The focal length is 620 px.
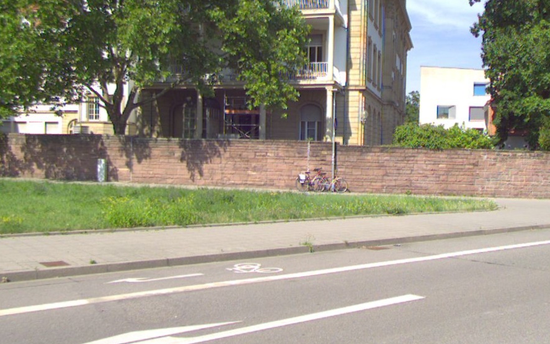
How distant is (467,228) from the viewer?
15050mm

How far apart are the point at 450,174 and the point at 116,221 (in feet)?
66.7

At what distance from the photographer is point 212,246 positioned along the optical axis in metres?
10.7

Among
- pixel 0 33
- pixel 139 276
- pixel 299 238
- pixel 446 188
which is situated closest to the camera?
pixel 139 276

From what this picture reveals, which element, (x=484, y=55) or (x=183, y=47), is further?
(x=484, y=55)

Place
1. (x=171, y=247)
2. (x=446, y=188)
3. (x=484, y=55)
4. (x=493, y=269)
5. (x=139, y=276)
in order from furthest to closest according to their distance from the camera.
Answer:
(x=484, y=55) → (x=446, y=188) → (x=171, y=247) → (x=493, y=269) → (x=139, y=276)

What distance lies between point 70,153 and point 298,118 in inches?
629

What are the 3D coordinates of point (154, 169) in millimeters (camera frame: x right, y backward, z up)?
(-6082, -31114, 138)

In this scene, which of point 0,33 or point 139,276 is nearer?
point 139,276

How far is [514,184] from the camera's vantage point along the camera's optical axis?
29.7 m

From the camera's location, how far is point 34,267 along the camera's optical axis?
8.46 m

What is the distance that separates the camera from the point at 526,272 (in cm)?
927

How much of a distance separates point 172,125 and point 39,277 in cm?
3726

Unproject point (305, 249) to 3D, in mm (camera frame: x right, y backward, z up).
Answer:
(569, -11448, -1398)

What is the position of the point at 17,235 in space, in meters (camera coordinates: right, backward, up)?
(-4.57, -11.02, -1.09)

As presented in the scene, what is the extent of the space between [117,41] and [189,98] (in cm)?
1442

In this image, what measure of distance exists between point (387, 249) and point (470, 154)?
1895 centimetres

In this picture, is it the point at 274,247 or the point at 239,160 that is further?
the point at 239,160

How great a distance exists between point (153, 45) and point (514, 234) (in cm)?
1814

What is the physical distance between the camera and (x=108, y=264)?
29.6 ft

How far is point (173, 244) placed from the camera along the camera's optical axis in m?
10.8

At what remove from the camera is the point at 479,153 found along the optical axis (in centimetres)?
2926

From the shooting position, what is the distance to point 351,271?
9156 mm
